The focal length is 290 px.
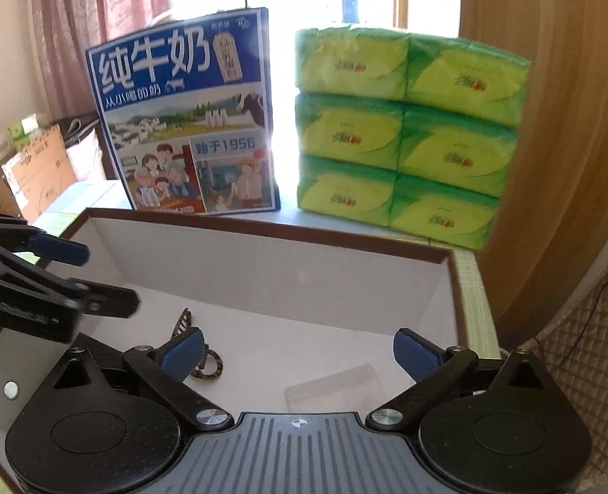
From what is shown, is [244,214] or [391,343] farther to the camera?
[244,214]

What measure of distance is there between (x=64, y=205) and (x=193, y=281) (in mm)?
453

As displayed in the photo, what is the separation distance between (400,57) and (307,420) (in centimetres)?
32.2

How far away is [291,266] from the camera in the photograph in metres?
0.23

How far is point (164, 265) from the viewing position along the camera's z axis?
0.904ft

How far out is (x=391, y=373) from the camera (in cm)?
24.1

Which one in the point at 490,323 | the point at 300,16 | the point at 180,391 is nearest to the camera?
the point at 180,391

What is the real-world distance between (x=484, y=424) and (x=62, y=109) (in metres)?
2.10

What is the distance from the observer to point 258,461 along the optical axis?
4.3 cm

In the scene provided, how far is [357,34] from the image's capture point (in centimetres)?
25.6

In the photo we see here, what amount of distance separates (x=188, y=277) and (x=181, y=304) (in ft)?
0.14

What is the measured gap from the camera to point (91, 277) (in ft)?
0.87

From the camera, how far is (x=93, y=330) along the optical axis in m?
0.27

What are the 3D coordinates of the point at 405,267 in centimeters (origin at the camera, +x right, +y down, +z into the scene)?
(7.3, 1.4, 20.4)

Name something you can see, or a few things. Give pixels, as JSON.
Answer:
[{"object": "clear bag", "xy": [336, 388]}]

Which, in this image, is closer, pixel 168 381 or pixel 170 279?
pixel 168 381

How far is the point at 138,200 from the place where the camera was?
38.4cm

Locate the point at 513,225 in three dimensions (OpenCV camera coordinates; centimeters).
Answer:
(38.8, -4.4, 45.8)
